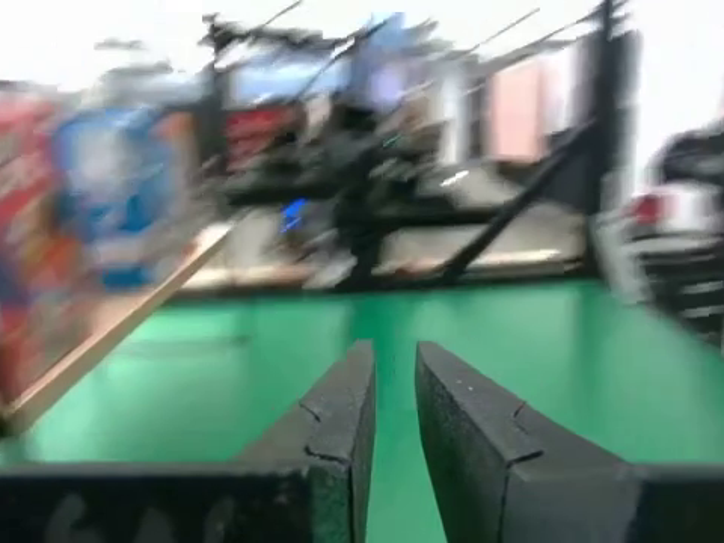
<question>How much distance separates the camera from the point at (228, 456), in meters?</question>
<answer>0.390 meters</answer>
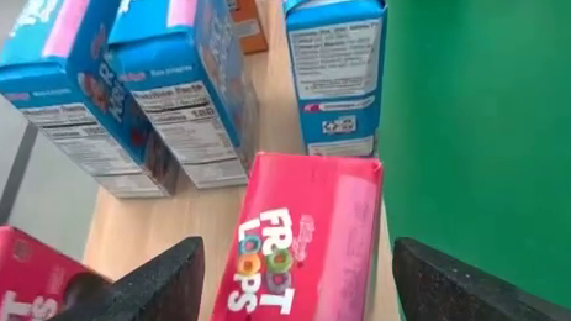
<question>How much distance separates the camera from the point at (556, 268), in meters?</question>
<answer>0.343 meters</answer>
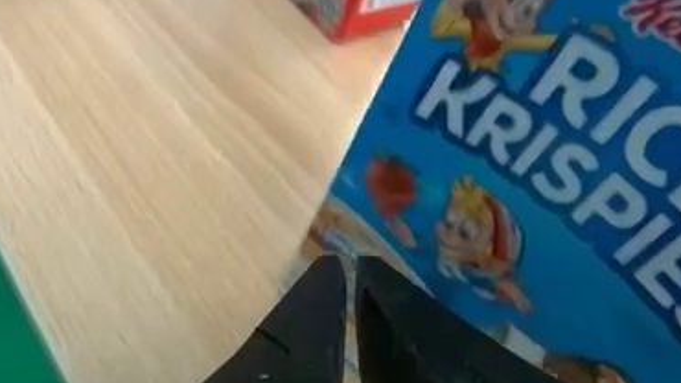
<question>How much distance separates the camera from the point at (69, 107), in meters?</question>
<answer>0.173 meters</answer>
